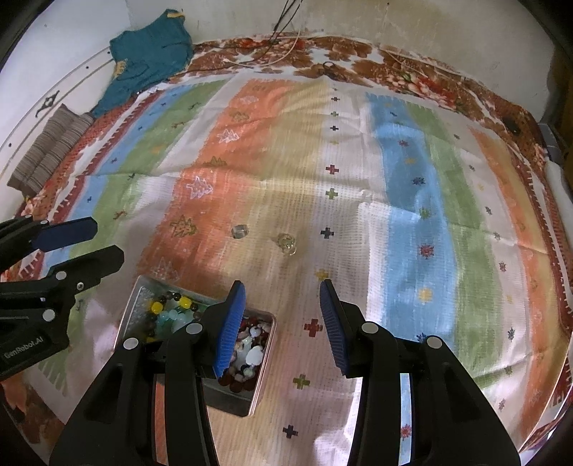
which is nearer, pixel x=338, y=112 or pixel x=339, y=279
Pixel x=339, y=279 is the nearer one.
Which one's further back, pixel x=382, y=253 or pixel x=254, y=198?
Probably pixel x=254, y=198.
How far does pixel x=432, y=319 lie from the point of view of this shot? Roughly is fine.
Its depth is about 21cm.
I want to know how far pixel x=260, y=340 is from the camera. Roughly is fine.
I'd estimate 20cm.
